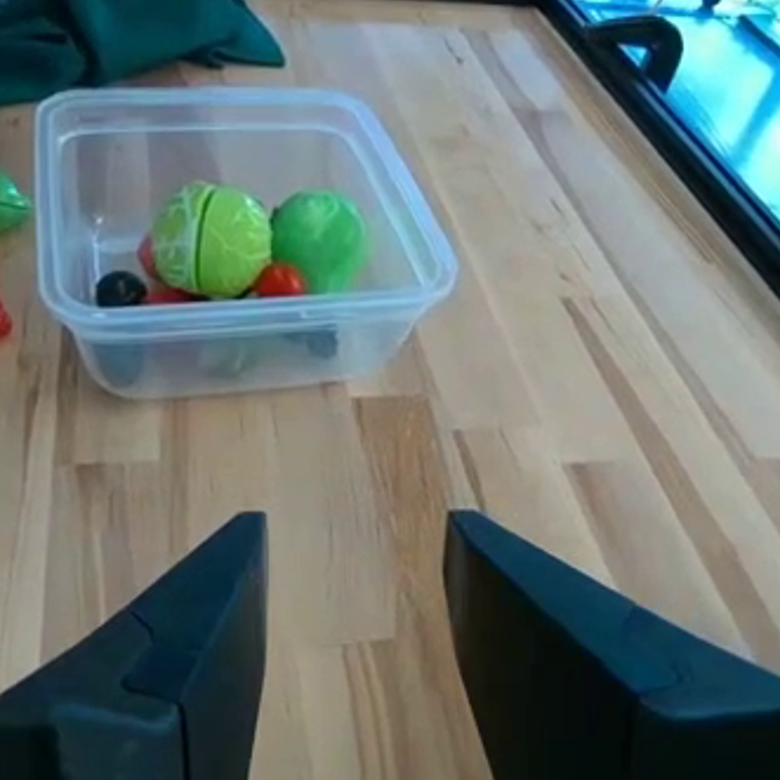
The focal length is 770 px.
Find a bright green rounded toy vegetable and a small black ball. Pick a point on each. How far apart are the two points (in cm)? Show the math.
Bright green rounded toy vegetable: at (319, 222), depth ~ 35.9 cm
Small black ball: at (121, 288), depth ~ 35.1 cm
Difference in the image plane ~ 9.7 cm
Depth difference = 35.9 - 35.1 = 0.8 cm
Distance = sqrt(difference in the image plane**2 + depth difference**2) = sqrt(9.7**2 + 0.8**2) = 9.7 cm
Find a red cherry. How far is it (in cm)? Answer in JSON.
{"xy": [276, 281], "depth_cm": 35.4}
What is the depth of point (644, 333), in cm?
40.8
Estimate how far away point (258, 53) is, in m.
0.56
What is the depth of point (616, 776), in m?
0.06
